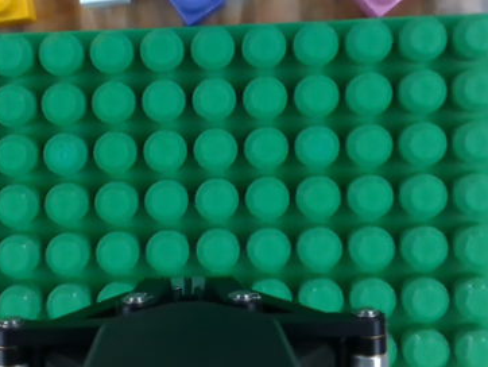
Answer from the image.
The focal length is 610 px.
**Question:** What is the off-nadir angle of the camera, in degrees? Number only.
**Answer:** 6

